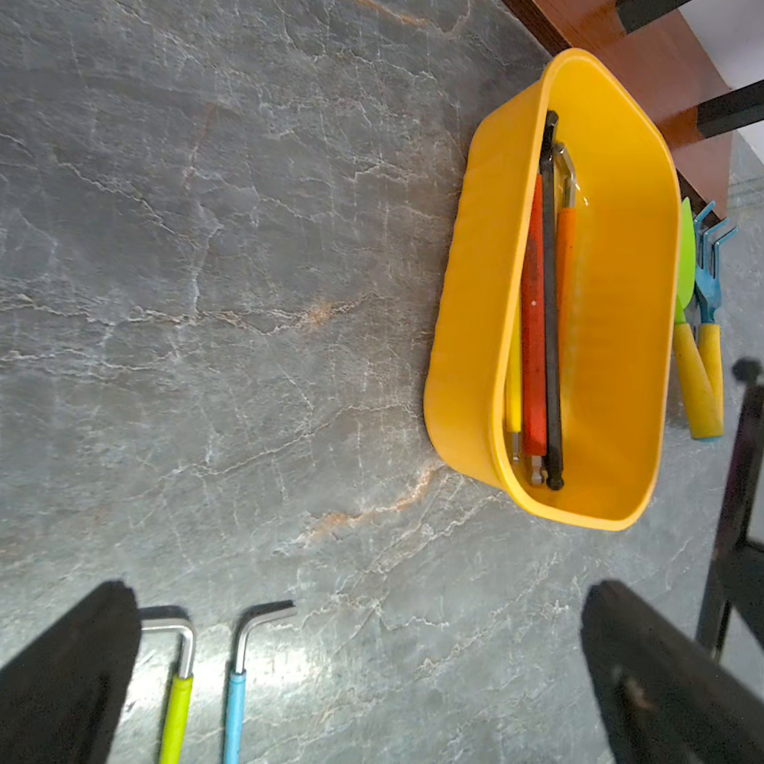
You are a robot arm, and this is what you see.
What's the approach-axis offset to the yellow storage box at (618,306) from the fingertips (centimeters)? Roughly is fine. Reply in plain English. 24 cm more.
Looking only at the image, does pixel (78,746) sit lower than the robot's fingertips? Yes.
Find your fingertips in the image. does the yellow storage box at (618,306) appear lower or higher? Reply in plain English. The yellow storage box at (618,306) is higher in the image.
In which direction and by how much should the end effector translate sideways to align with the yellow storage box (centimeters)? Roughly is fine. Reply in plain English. 19 cm to the right, roughly.
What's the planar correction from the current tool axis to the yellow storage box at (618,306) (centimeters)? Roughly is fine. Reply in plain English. Move the gripper 19 cm to the right and 4 cm down.
